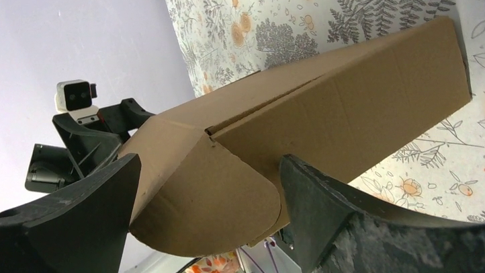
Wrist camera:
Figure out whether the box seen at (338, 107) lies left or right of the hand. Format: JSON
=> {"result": "right"}
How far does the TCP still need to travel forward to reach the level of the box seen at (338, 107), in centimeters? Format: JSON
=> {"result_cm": 2.9}
